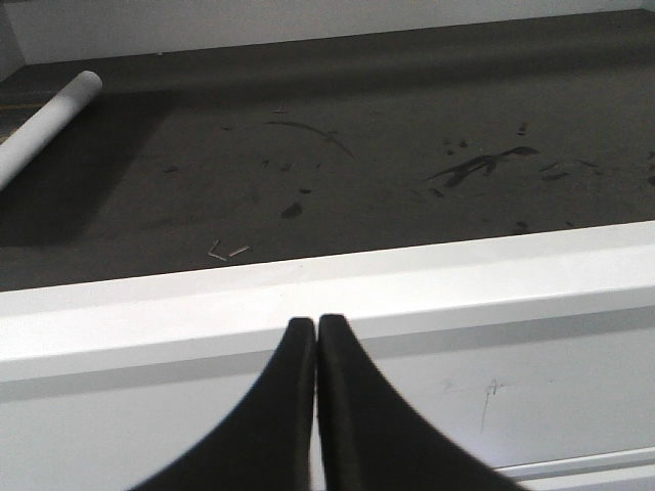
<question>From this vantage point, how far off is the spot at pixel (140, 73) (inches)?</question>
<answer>Around 34.3in.</answer>
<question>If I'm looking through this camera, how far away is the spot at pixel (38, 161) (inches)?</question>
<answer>Roughly 23.6in.</answer>
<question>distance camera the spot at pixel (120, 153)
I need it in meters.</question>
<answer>I'd say 0.598m.</answer>
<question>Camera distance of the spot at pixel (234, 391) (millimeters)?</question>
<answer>361mm from the camera.</answer>
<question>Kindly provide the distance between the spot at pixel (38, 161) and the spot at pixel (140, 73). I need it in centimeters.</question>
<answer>Close to 33.0cm.</answer>
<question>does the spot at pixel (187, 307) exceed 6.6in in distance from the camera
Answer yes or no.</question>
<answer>Yes</answer>
